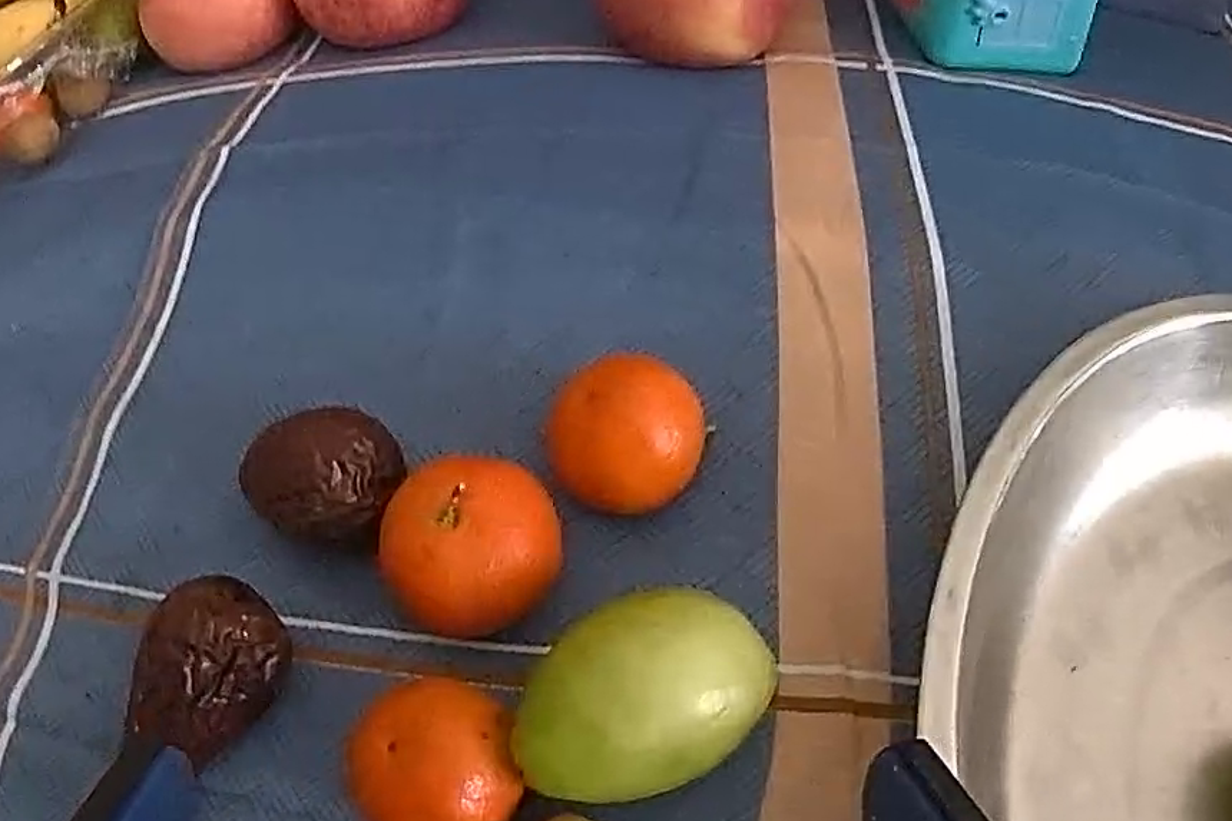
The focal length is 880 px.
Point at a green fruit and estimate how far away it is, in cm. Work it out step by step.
Position in the image: (658, 682)
Edges: (520, 767), (755, 630)
Size in pixels = sqrt((755 - 520)**2 + (767 - 630)**2) = 272 px
Actual size ~ 4.9 cm
Depth = focal length * actual size / size in pixels = 880 * 4.9 / 272 = 15.9 cm
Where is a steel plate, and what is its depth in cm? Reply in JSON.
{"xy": [1224, 513], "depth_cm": 17.2}
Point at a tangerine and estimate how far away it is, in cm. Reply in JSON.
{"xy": [436, 785], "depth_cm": 15.4}
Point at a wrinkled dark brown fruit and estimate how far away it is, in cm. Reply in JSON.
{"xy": [212, 656], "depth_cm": 17.4}
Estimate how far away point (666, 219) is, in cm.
23.7
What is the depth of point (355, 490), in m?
0.189
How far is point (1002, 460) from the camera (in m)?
0.159
